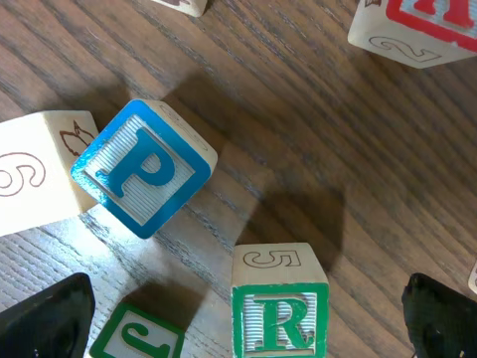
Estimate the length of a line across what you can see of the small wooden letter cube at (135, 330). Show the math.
Actual size ≈ 3.2 cm
Opposite edges: (101, 330), (181, 330)
Apparent size = 181 - 101 = 80 px
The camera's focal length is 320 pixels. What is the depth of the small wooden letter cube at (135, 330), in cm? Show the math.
Distance from the camera = focal length · actual size / apparent size = 320 · 3.2 / 80 = 12.8 cm
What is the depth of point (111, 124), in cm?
8.6
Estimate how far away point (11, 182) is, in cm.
8.9
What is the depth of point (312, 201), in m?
0.12
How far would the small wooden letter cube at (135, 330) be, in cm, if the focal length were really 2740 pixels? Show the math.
Distance from the camera = focal length · actual size / apparent size = 2740 · 3.2 / 80 = 109.6 cm
